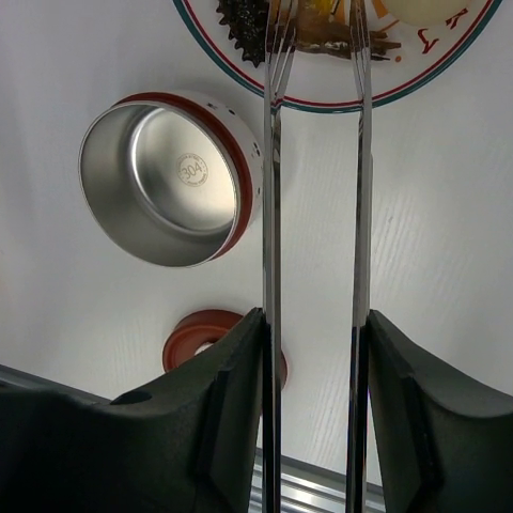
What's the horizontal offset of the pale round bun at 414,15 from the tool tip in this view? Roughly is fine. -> right by 5 cm
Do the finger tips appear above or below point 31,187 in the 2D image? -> below
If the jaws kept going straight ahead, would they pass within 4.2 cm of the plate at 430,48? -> no
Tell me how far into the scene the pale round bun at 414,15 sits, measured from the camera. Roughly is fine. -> approx. 21 cm
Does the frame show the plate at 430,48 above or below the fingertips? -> above
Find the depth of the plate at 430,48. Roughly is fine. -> approx. 24 cm
